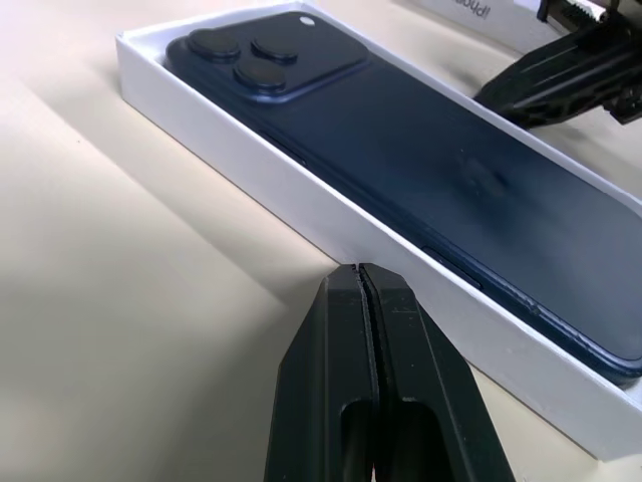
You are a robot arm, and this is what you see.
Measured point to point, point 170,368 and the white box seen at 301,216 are 5 centimetres apart.
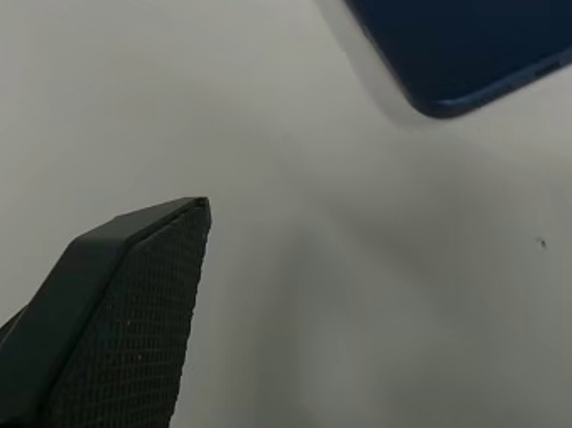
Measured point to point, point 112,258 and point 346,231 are 8 centimetres apart.
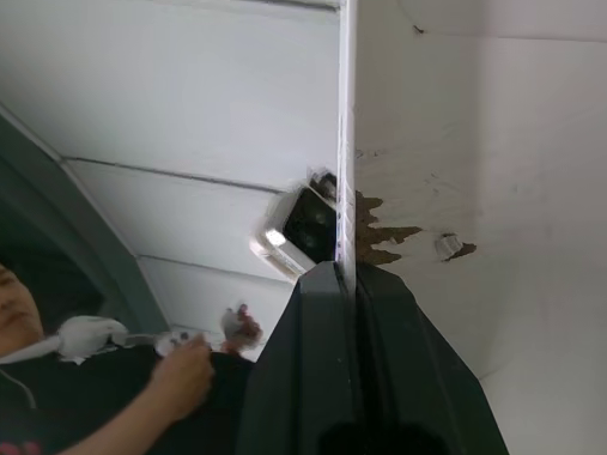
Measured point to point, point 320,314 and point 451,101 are 7 centimetres apart.
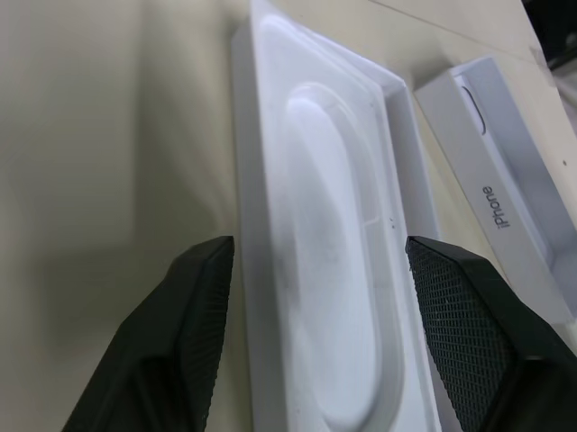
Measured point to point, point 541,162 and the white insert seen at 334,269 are 32 centimetres apart.
